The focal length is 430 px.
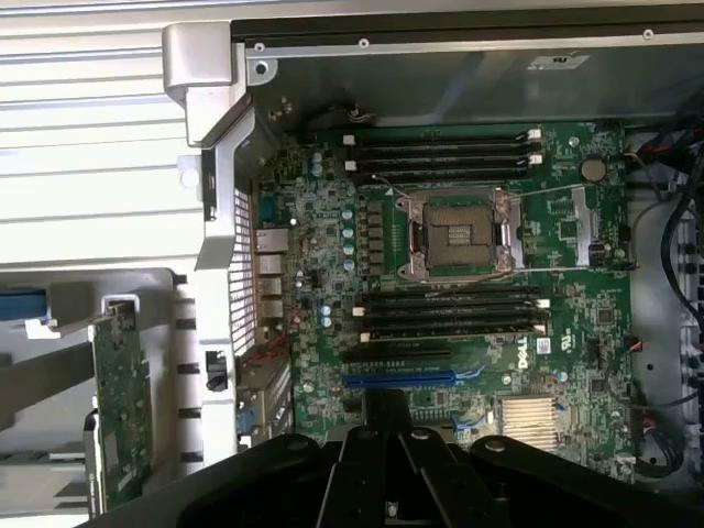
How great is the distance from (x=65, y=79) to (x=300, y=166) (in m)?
0.224

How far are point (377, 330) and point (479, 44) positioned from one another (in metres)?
0.215

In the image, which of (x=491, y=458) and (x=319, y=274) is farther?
(x=319, y=274)

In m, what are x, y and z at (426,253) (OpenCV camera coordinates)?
(0.061, -0.013, 0.352)

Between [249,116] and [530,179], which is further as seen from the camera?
[530,179]

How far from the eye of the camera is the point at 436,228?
0.353 m

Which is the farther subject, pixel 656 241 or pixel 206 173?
pixel 656 241

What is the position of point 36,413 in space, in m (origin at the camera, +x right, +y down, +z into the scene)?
(-0.274, 0.125, 0.372)

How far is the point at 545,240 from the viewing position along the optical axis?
0.355 m

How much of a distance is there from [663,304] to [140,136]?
18.73 inches

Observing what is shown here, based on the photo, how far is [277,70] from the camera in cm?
21.2

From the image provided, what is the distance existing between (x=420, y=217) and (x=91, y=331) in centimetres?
25.5

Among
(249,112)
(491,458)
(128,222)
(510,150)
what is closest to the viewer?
(491,458)

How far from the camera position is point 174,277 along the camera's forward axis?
0.377 meters

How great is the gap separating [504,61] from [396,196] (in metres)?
0.134

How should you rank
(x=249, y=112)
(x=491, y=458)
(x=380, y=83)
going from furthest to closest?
1. (x=380, y=83)
2. (x=249, y=112)
3. (x=491, y=458)

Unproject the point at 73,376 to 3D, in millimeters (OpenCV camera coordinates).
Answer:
(-217, 84, 335)

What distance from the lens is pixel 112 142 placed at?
37.5cm

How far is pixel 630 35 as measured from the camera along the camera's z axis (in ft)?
0.700

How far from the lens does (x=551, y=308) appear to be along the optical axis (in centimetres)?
35.6

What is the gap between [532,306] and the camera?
348 millimetres

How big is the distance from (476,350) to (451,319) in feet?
0.113

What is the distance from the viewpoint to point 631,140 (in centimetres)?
35.9
